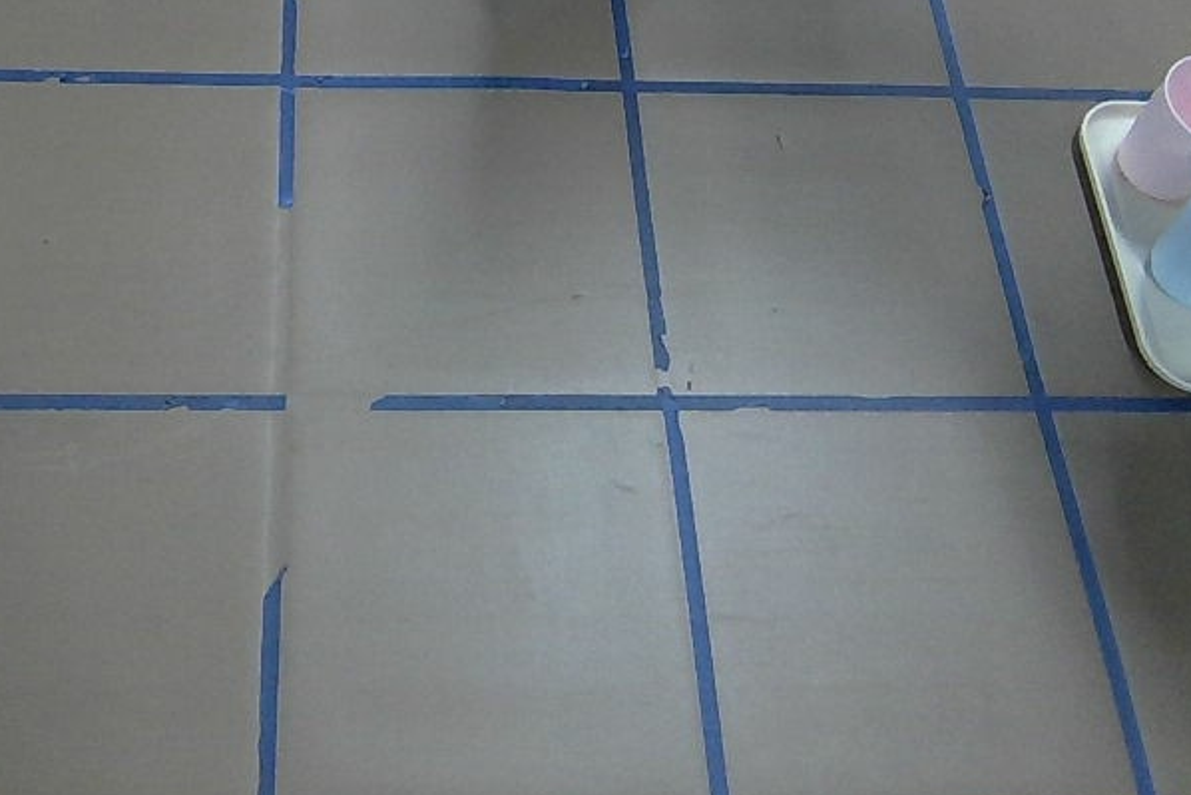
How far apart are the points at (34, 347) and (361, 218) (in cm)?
22.5
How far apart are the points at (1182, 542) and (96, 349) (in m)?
0.67
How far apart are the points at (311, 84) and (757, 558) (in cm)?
42.8
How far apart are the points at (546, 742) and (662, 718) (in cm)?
6.6
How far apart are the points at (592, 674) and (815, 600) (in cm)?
14.0
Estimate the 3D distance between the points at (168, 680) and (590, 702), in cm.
23.5
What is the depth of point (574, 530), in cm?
82.4
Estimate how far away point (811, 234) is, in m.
0.93
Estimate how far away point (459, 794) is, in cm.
74.6
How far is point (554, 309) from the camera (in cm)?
89.1
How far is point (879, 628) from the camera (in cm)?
80.0
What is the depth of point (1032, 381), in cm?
87.8
